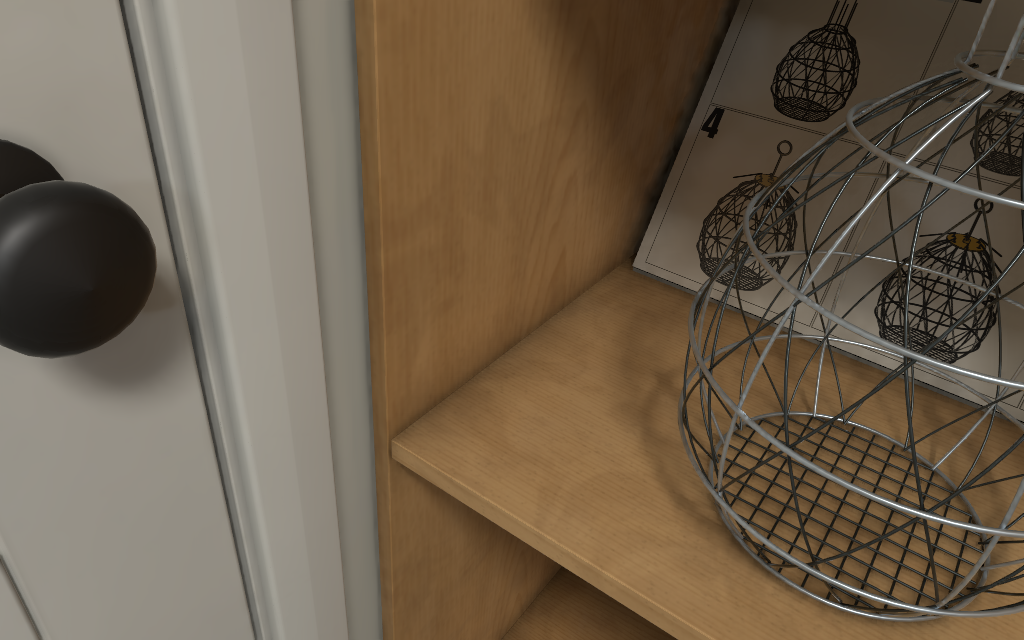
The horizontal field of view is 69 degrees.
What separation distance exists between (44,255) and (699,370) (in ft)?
1.081

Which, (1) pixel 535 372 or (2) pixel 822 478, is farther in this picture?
(1) pixel 535 372

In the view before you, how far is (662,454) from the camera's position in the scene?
43.4 cm

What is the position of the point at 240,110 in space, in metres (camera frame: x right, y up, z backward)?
(-0.106, 0.081, -0.290)

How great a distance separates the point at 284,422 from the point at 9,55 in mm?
206

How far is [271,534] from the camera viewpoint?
416 mm

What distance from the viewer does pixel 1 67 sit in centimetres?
23.2

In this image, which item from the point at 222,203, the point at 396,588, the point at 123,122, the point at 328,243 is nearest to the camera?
the point at 123,122

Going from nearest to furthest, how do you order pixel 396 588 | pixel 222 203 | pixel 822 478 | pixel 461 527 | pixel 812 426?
pixel 222 203
pixel 822 478
pixel 812 426
pixel 396 588
pixel 461 527

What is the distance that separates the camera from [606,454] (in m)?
0.431

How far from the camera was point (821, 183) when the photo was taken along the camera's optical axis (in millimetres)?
538

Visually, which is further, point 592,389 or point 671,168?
point 671,168

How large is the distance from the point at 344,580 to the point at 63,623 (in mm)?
209

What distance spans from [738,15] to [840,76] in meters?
0.093

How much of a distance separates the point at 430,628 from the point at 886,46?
0.545m

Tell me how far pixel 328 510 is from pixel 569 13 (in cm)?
31.8

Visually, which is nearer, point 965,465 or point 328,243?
point 328,243

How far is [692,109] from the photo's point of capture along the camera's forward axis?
61.3 centimetres

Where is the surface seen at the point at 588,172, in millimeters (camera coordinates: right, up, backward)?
(52, 99, -503)

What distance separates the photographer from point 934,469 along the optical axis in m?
0.436

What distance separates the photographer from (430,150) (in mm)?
357

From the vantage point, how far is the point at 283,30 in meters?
0.292

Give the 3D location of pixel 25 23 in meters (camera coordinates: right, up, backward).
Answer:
(-0.152, 0.092, -0.233)
